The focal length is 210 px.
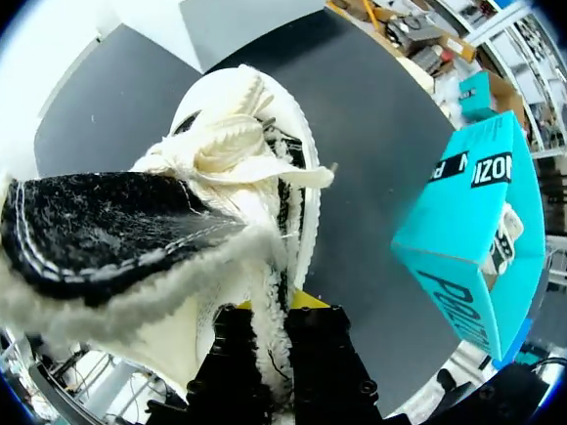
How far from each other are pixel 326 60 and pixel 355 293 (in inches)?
14.17

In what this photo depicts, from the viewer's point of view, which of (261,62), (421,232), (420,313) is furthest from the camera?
(420,313)

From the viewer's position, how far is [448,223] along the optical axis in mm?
182

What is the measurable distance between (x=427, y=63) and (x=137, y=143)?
167.0cm

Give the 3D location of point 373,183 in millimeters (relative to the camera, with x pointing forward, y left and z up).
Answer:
(265, -125, 41)

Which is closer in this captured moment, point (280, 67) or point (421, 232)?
point (421, 232)

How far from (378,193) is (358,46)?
10.88 inches

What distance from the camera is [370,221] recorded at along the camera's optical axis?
0.27 m

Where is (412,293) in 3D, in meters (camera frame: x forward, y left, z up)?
(0.273, -0.211, -0.133)

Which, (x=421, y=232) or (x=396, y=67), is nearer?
(x=421, y=232)

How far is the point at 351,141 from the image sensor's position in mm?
263

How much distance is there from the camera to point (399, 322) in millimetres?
271

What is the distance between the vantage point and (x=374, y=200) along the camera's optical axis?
265 mm

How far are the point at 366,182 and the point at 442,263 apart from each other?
5.79 inches

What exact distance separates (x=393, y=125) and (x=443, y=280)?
0.778 ft

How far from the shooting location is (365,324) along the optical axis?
26.4 cm

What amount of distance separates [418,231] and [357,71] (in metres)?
0.26

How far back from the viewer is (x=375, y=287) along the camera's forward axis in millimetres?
265

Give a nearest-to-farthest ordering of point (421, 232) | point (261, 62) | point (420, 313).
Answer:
point (421, 232)
point (261, 62)
point (420, 313)

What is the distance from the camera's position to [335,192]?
0.854 ft

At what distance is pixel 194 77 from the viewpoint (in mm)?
240

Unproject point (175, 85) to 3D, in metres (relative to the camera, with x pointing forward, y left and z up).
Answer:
(0.237, 0.163, 0.192)
